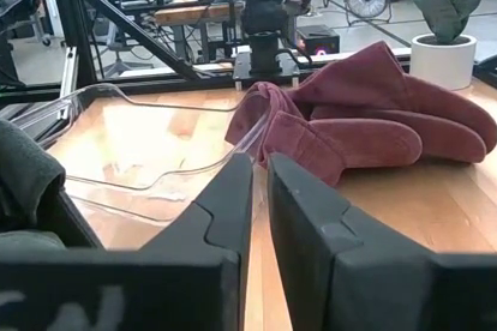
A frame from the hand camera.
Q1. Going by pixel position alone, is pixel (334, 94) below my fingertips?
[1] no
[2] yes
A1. 1

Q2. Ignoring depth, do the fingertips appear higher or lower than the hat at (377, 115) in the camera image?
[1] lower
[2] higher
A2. 1

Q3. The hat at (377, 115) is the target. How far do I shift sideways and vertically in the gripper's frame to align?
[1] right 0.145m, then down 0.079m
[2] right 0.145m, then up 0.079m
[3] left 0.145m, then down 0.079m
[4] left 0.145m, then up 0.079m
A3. 1

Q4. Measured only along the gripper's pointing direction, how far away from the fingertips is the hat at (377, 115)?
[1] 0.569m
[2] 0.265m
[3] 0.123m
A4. 2

